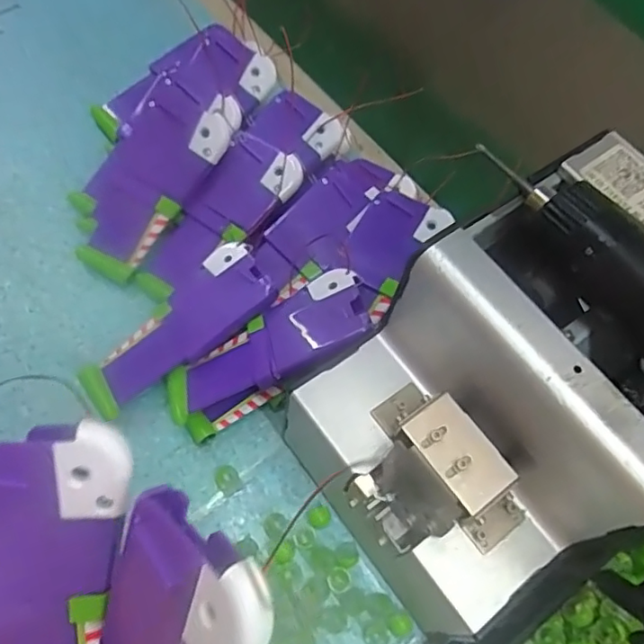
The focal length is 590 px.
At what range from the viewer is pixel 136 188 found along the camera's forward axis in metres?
0.364

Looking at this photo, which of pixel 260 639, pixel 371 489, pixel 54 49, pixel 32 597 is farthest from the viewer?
pixel 54 49

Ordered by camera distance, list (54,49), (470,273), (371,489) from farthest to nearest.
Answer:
(54,49), (371,489), (470,273)

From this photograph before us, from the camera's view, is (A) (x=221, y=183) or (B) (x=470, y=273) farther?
(A) (x=221, y=183)

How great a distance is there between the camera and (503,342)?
21.7 cm

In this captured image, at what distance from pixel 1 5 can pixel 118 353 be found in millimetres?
338

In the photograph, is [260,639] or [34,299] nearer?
[260,639]

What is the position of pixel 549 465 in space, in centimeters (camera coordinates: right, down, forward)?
(9.6, 6.1, 24.9)

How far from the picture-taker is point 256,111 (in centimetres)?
39.4

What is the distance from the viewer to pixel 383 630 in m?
0.289

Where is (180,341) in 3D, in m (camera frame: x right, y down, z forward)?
(-0.080, 0.011, 0.333)

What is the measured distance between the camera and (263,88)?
396 mm

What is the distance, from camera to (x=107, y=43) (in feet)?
1.474

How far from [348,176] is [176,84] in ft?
0.402

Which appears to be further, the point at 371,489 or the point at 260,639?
the point at 371,489

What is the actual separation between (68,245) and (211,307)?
0.105 meters

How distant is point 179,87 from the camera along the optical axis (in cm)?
37.0

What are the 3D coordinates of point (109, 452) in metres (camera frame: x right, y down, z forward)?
(-0.061, 0.037, 0.169)

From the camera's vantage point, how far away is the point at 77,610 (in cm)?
18.2

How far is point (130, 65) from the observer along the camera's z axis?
43.4cm

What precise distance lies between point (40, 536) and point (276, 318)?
177mm

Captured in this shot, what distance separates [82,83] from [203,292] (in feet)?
0.697

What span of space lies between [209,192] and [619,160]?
22.4 centimetres
